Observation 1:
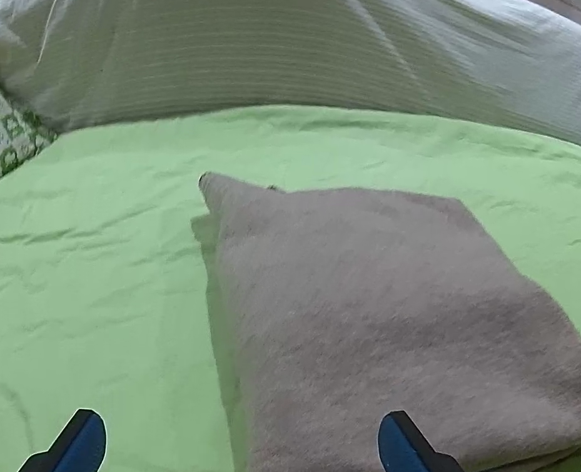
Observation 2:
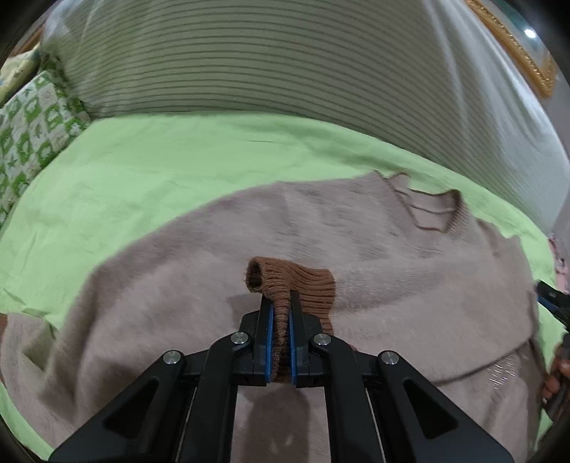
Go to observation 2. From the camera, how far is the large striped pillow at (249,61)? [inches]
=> 6.7 in
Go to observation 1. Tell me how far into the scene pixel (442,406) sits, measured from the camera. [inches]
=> 6.3 in
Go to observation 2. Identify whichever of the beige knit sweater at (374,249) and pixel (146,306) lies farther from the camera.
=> the beige knit sweater at (374,249)
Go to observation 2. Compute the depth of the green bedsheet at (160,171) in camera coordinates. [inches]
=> 7.0 in
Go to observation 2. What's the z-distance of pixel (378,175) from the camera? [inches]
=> 7.8 in
